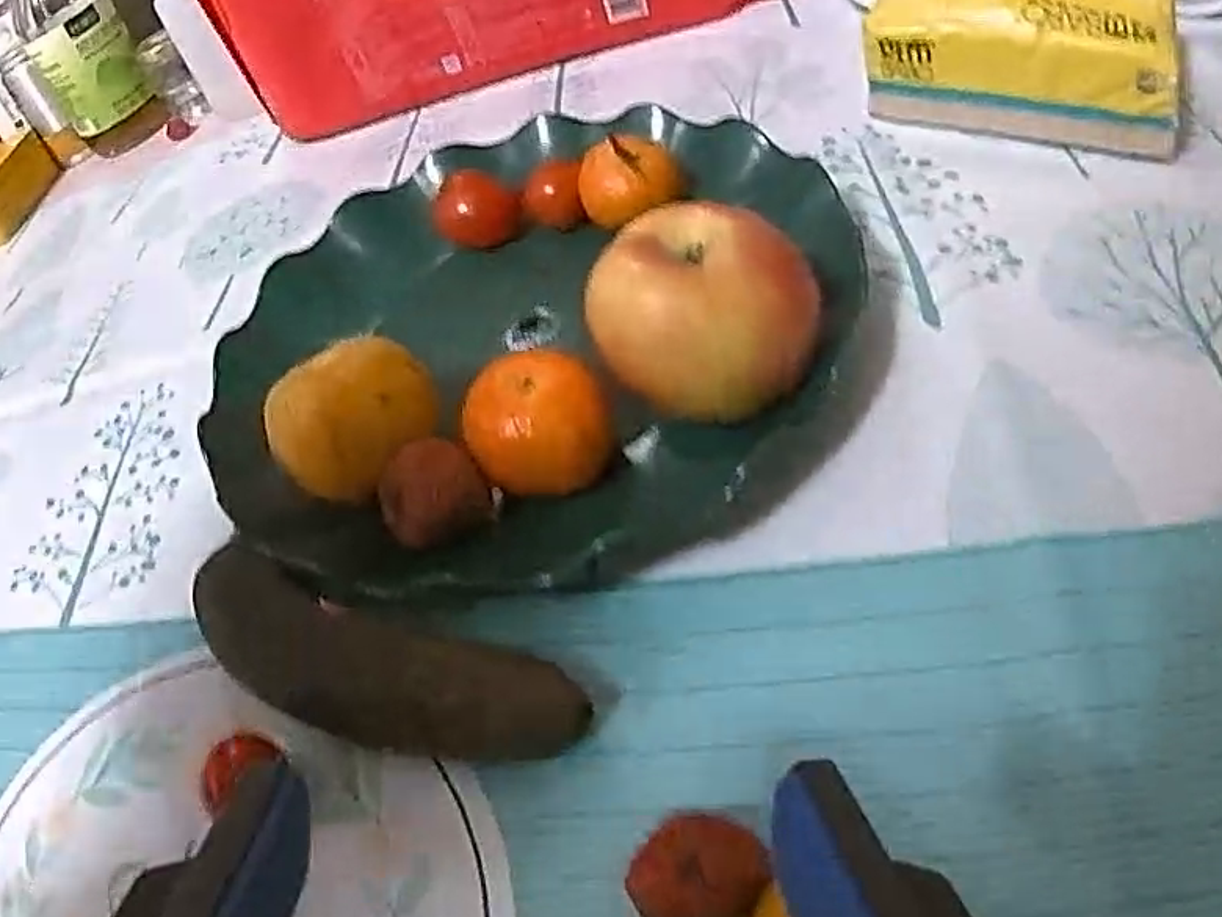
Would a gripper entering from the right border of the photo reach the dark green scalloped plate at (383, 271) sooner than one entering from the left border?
no
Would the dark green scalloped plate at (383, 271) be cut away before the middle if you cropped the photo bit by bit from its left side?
yes
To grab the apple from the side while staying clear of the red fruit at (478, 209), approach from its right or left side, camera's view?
right
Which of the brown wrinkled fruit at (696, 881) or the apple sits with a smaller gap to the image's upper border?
the apple
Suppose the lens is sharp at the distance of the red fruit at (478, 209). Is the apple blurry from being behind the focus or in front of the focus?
in front of the focus
